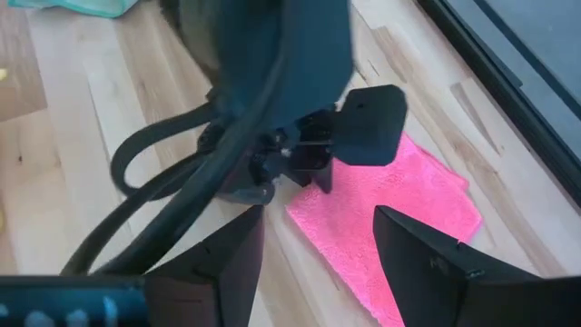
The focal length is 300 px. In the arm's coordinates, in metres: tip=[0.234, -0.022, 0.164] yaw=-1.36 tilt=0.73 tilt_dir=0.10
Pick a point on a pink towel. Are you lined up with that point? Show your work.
Pink towel: at (414, 185)
Where the gripper would land, going straight down: (284, 252)
Gap right in the image ≈ 0.140 m
Gap up in the image ≈ 0.070 m
Image right, in the arm's axes = (cos(yaw), sin(yaw)) = (cos(-1.36), sin(-1.36)) = (0.209, -0.978)
Image up, in the arm's axes = (-sin(yaw), cos(yaw)) = (0.978, 0.209)
Move = gap right × image right + gap up × image up = 0.140 × (0.209, -0.978) + 0.070 × (0.978, 0.209) = (0.098, -0.122) m
Goal = tip + move = (0.234, -0.022) + (0.098, -0.122) = (0.332, -0.144) m
Length of the move = √(0.098² + (-0.122)²) = 0.156 m
Lined up (within 0.02 m)? 0.156 ≥ 0.02, so no
